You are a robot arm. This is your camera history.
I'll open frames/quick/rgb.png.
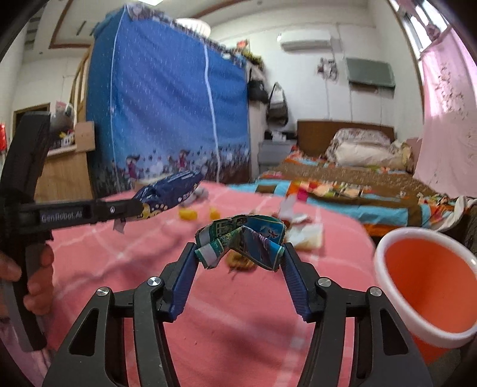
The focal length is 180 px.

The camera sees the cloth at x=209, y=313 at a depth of 12.7 cm.
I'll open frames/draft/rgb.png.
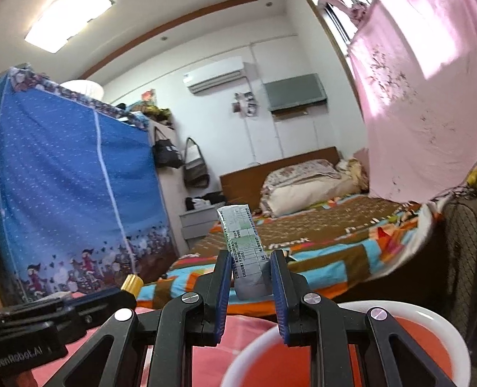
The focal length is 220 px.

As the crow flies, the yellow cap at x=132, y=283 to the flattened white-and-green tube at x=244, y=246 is 9.2 cm.
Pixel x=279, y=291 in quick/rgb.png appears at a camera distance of 14.4 cm.
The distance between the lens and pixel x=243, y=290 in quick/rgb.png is 14.6 cm.
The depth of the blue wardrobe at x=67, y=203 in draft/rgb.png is 89.2 cm.
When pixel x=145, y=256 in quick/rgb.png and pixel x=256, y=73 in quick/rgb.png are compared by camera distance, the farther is pixel x=256, y=73 in quick/rgb.png.
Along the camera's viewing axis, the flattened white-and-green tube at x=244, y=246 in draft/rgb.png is 12.6 cm out.
